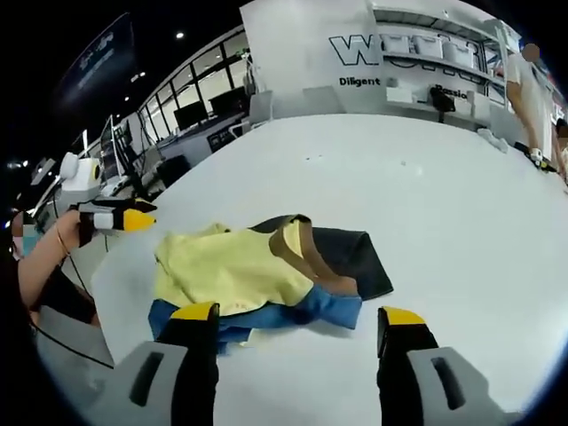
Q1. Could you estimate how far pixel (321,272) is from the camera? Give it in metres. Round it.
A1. Close to 0.18 m.

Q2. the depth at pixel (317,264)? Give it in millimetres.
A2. Roughly 196 mm.

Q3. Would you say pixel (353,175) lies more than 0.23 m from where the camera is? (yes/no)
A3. Yes.

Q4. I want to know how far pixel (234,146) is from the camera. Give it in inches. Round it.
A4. Somewhere near 28 in.

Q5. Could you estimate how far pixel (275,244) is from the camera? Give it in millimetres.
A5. It's 205 mm away.

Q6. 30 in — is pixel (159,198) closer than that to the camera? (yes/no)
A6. Yes.

